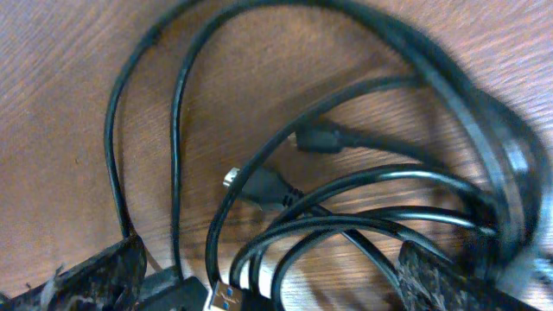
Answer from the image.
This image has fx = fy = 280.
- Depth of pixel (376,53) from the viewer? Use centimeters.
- About 12.3 cm from the camera.
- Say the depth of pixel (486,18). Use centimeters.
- Its depth is about 10.5 cm.
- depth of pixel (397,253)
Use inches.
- The depth is 5.5 in.
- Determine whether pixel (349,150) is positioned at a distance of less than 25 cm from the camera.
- Yes
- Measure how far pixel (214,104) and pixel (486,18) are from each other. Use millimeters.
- It comes to 131 mm.
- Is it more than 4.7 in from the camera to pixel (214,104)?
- Yes
